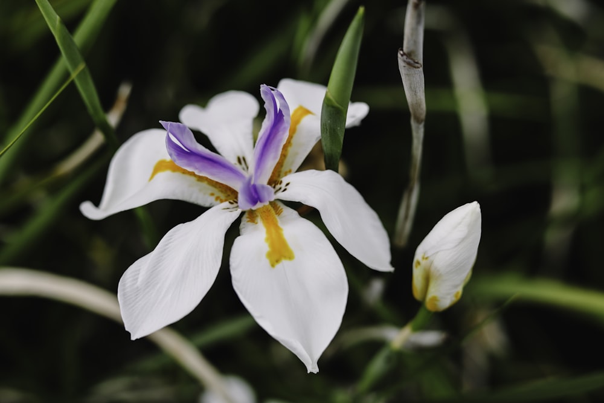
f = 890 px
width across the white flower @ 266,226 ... 75 millimeters.
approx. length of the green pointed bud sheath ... 38 millimeters.
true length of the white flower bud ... 29 millimeters.
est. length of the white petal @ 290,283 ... 38 millimeters.
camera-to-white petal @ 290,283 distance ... 204 millimeters.
